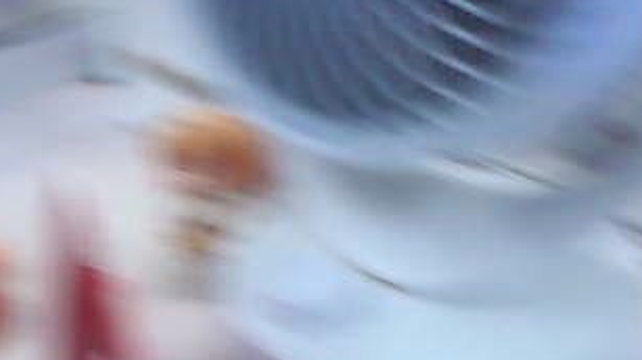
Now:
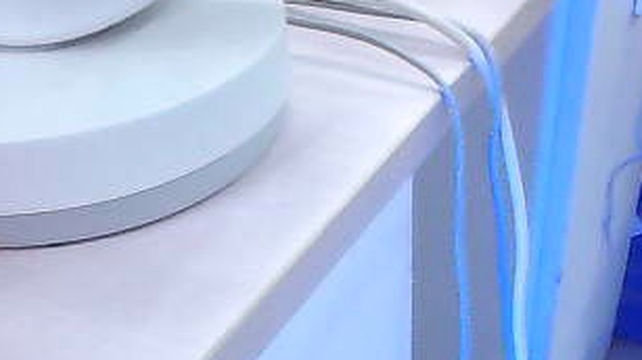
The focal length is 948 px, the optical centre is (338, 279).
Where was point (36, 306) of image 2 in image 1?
out of view
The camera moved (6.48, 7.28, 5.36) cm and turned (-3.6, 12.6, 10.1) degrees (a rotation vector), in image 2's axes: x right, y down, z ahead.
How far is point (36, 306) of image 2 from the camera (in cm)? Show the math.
Same point in image 1: out of view, so can't triangulate
Estimated depth ≈ 33.4 cm
